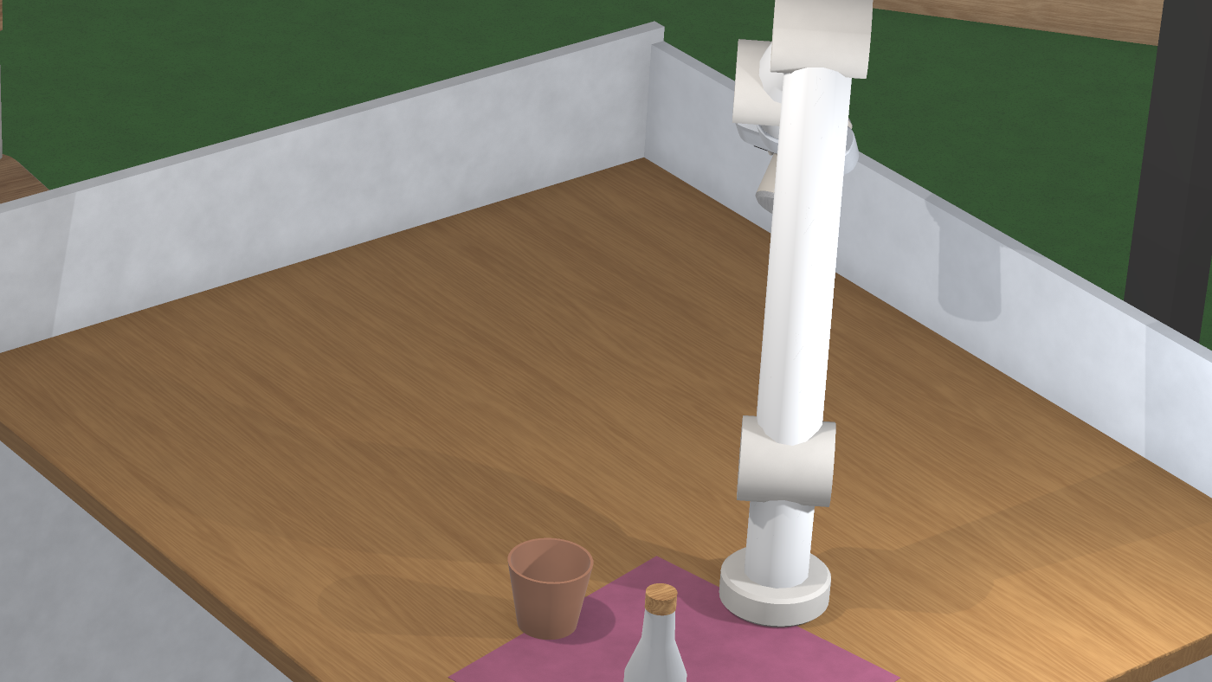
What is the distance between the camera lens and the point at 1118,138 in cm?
682.5

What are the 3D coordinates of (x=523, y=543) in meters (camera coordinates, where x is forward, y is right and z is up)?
(4.036, -0.086, -0.209)

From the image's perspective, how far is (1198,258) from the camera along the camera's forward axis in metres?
6.03

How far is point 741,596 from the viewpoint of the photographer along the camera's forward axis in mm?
4057

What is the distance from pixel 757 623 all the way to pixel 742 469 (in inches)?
7.09

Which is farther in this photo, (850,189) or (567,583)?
(850,189)

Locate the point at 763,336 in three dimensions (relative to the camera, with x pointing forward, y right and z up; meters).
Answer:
(3.986, 0.162, 0.005)

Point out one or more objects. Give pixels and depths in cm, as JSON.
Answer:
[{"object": "cup", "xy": [549, 586], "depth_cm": 397.3}]

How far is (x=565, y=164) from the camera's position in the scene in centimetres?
493.6

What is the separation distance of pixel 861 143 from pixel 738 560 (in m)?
2.72

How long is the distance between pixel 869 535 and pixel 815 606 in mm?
193

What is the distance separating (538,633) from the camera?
4016 mm

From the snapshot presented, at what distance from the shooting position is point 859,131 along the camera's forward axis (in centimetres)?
679.3

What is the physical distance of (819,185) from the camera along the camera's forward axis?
3.91 m

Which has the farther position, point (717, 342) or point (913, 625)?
point (717, 342)

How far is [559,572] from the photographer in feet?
13.30

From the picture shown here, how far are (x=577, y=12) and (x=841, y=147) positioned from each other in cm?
329.8

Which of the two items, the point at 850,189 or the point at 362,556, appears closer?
the point at 362,556
